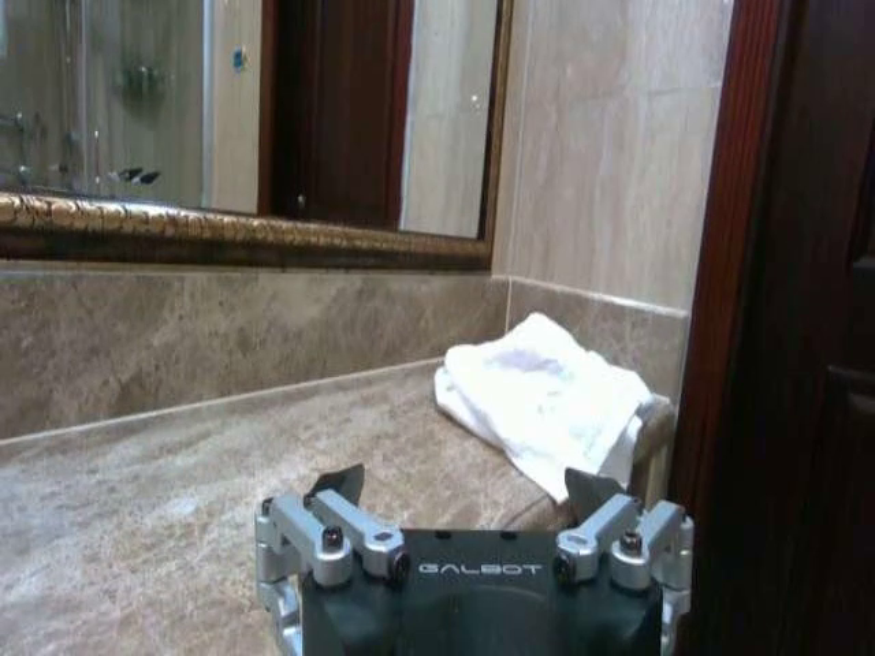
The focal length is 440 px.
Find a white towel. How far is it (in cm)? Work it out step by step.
Pixel: (542, 397)
Opposite edges: (479, 344), (631, 465)
Apparent size = √((631 − 479)² + (465 − 344)²) = 194 px
True size ≈ 21.2 cm
Depth = focal length × true size / apparent size = 440 × 21.2 / 194 = 48.1 cm
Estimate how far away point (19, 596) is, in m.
0.254
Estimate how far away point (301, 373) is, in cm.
59.9
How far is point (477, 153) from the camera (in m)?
0.934
